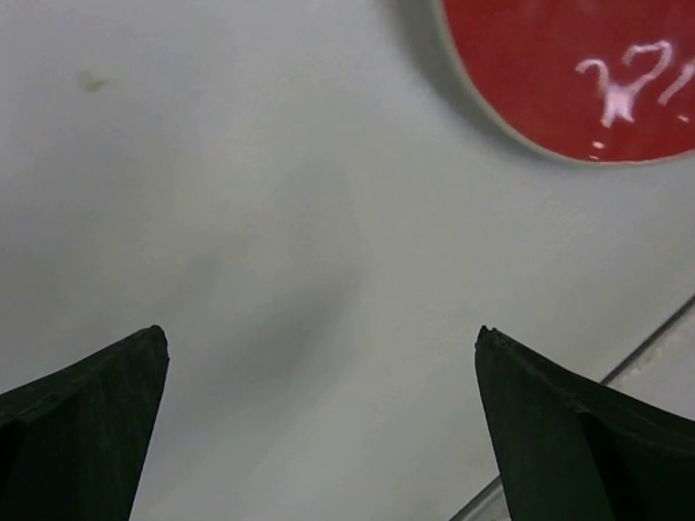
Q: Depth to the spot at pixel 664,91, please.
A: Roughly 8.7 in from the viewpoint.
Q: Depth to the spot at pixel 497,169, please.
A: Roughly 9.0 in from the viewpoint.
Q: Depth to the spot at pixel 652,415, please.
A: Roughly 3.4 in from the viewpoint.
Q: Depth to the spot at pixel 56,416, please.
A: Roughly 3.6 in from the viewpoint.
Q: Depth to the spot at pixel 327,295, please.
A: Roughly 9.1 in from the viewpoint.
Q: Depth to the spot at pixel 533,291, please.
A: Roughly 10.4 in from the viewpoint.
